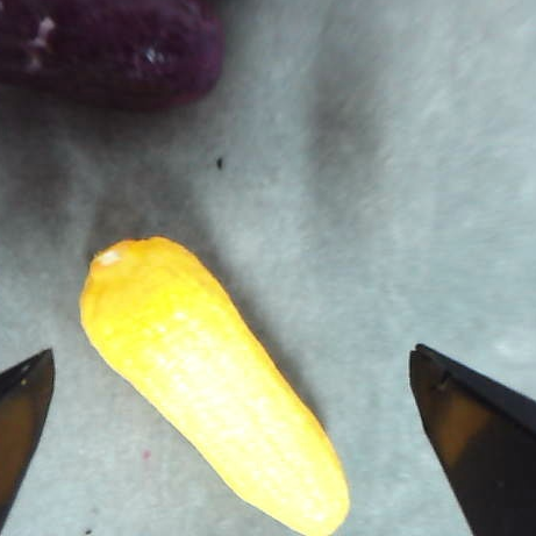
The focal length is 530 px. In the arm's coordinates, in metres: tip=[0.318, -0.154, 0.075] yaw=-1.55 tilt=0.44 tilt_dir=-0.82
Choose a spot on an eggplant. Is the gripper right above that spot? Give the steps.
Eggplant: at (38, 35)
Going straight down, the gripper lands at: (207, 343)
Error right in the image ≈ -0.044 m
Error up in the image ≈ 0.085 m
Image right, in the arm's axes = (cos(yaw), sin(yaw)) = (cos(-1.55), sin(-1.55)) = (0.021, -1.000)
Image up, in the arm's axes = (-sin(yaw), cos(yaw)) = (1.000, 0.021)
Move = error right · image right + error up · image up = -0.044 · (0.021, -1.000) + 0.085 · (1.000, 0.021) = (0.084, 0.046) m
New position = tip + move = (0.318, -0.154) + (0.084, 0.046) = (0.402, -0.108) m
Distance to move = √(0.084² + 0.046²) = 0.096 m
Lined up (within 0.02 m)? 0.096 ≥ 0.02, so no
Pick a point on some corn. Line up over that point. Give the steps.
Corn: at (208, 379)
Going straight down, the gripper lands at: (207, 343)
Error right in the image ≈ 0.000 m
Error up in the image ≈ -0.011 m
Image right, in the arm's axes = (cos(yaw), sin(yaw)) = (cos(-1.55), sin(-1.55)) = (0.021, -1.000)
Image up, in the arm's axes = (-sin(yaw), cos(yaw)) = (1.000, 0.021)
Move = error right · image right + error up · image up = 0.000 · (0.021, -1.000) + (-0.011) · (1.000, 0.021) = (-0.011, 0.000) m
New position = tip + move = (0.318, -0.154) + (-0.011, 0.000) = (0.307, -0.154) m
Distance to move = √((-0.011)² + 0.000²) = 0.011 m
Lined up before moving (within 0.02 m)? 0.011 < 0.02, so yes
